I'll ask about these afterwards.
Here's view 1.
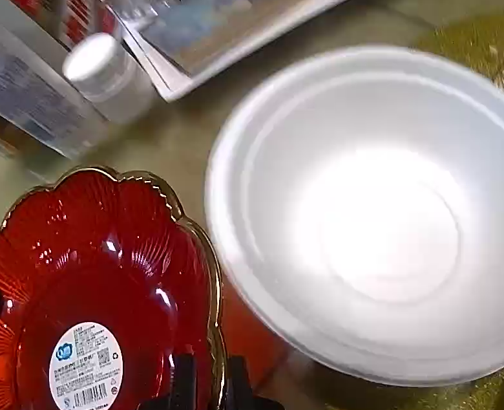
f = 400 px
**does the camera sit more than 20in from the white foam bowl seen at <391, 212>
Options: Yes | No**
No

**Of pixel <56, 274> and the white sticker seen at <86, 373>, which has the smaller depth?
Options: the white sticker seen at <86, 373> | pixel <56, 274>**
the white sticker seen at <86, 373>

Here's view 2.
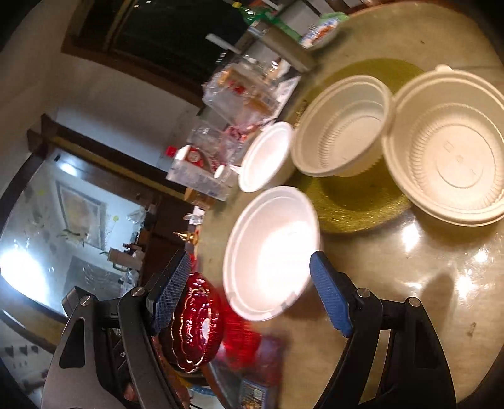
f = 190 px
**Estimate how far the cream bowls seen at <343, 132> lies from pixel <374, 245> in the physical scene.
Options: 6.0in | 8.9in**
6.0in

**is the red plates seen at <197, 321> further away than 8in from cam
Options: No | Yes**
Yes

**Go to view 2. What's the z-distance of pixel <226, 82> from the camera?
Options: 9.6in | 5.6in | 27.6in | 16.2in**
16.2in

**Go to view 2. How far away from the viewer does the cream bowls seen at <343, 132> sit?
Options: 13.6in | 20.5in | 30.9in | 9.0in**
9.0in

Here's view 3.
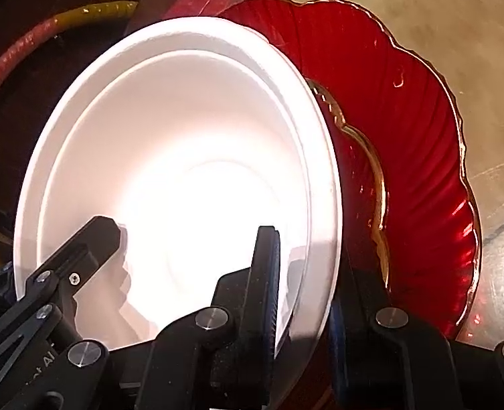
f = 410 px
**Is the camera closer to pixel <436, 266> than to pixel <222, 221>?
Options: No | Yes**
Yes

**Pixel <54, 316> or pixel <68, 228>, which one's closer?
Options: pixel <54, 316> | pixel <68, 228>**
pixel <54, 316>

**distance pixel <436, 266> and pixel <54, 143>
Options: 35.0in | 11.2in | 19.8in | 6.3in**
6.3in

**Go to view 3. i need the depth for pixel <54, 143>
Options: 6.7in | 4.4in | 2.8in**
6.7in

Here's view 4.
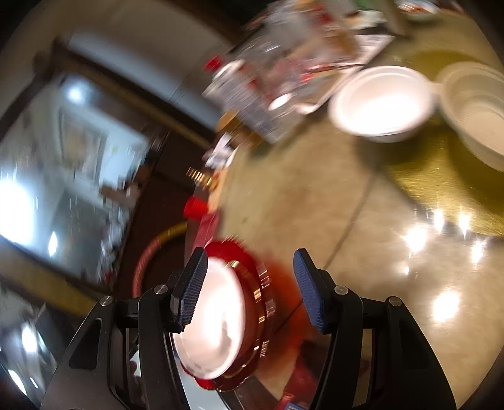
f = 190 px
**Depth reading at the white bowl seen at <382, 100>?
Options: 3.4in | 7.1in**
7.1in

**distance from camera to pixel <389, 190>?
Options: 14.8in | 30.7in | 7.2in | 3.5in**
7.2in

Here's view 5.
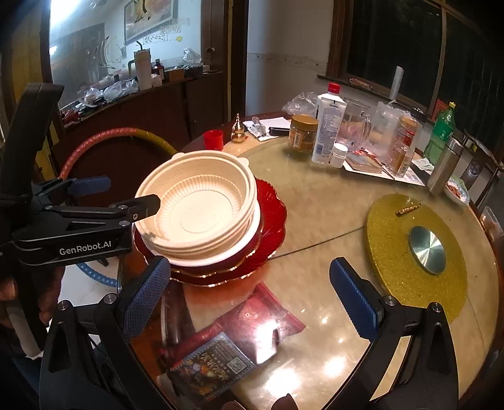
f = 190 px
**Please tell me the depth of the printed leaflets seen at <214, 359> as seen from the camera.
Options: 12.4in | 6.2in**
6.2in

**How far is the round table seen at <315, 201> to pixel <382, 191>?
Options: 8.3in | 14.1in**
8.3in

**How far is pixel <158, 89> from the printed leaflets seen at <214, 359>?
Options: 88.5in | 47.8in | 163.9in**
47.8in

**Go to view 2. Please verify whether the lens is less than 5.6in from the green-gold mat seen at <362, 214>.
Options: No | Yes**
No

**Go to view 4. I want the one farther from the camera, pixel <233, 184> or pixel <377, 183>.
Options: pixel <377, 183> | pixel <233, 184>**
pixel <233, 184>

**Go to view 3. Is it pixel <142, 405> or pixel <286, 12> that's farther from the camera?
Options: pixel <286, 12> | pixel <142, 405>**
pixel <286, 12>

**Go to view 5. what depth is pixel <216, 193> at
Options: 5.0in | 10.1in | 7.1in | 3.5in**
10.1in

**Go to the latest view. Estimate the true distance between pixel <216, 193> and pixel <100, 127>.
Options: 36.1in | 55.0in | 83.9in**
36.1in

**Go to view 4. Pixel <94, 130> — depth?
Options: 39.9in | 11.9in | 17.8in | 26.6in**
39.9in

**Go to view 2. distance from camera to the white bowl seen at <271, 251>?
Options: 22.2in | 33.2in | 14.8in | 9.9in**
9.9in

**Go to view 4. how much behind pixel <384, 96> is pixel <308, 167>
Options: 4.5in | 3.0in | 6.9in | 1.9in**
4.5in

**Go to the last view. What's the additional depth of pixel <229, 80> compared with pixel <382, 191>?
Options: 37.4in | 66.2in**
37.4in

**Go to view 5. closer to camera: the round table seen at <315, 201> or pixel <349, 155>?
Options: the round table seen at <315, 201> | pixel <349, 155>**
the round table seen at <315, 201>

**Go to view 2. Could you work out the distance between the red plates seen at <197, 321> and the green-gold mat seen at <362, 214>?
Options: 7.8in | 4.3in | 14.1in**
14.1in

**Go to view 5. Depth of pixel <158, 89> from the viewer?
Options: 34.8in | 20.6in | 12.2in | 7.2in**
34.8in

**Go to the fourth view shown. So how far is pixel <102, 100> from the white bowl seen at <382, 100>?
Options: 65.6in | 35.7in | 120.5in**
65.6in

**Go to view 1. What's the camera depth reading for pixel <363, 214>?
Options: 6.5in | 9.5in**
6.5in

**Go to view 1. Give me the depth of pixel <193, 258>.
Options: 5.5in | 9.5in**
5.5in

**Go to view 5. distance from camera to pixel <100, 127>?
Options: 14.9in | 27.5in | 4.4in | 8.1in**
27.5in

